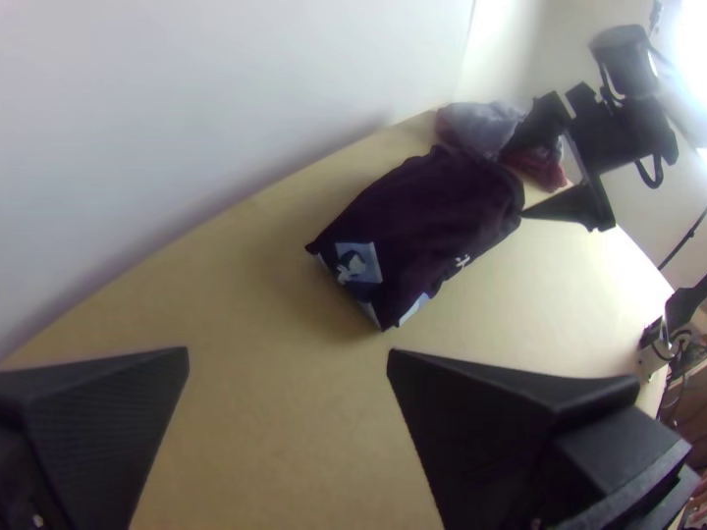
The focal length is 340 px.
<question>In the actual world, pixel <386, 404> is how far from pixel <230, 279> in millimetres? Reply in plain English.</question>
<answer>About 243 millimeters apart.</answer>
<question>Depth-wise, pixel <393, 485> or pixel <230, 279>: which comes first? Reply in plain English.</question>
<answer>Pixel <393, 485> is nearer the lens.</answer>
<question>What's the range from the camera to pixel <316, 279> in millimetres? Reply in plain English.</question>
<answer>The camera is 423 millimeters from pixel <316, 279>.</answer>
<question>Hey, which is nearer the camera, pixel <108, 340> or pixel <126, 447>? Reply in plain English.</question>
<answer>The nearer one is pixel <126, 447>.</answer>
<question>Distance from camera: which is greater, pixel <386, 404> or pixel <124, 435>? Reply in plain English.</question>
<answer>My answer is pixel <386, 404>.</answer>
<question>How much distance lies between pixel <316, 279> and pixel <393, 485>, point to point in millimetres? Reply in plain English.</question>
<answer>Estimated: 261 millimeters.</answer>
